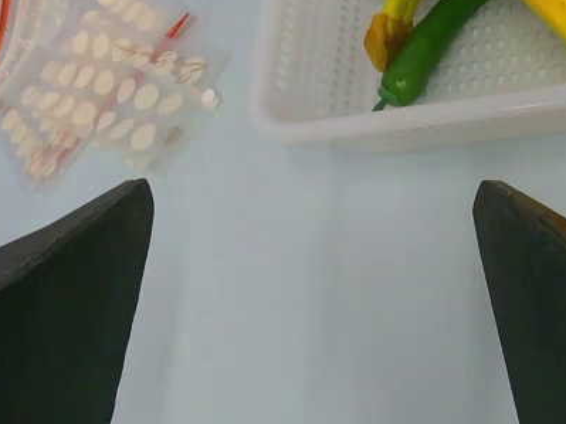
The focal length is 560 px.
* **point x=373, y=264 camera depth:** 396 mm
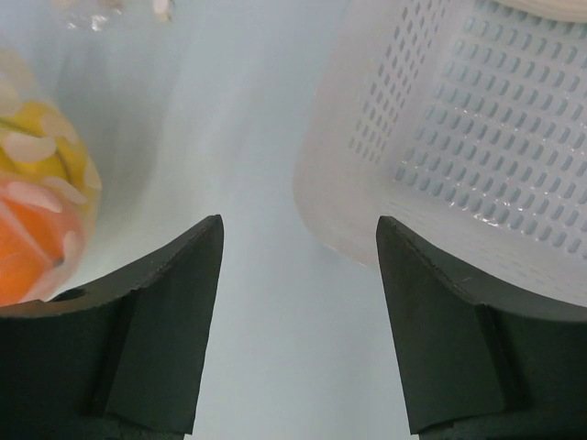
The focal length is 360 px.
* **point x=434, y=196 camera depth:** 263 mm
